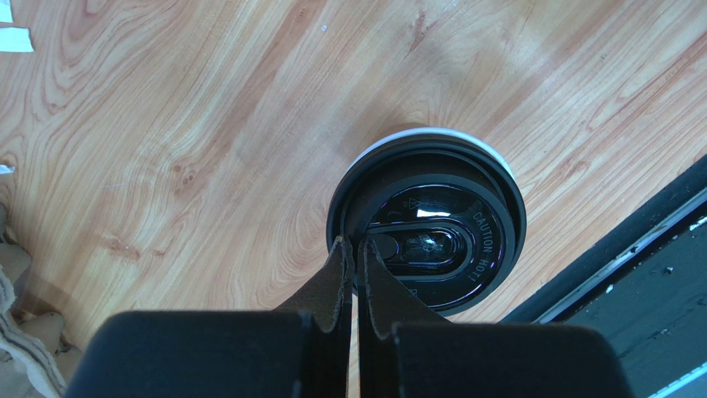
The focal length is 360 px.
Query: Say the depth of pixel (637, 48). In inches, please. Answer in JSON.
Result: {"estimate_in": 8.7}
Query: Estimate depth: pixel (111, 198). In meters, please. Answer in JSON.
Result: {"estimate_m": 0.276}
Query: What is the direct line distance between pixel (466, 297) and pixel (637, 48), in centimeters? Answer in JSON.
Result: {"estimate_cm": 19.5}
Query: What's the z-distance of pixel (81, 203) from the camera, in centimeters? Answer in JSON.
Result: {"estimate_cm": 27.9}
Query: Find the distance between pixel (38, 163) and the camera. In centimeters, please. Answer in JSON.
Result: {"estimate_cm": 26.8}
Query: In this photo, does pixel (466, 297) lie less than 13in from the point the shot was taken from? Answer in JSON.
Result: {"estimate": true}
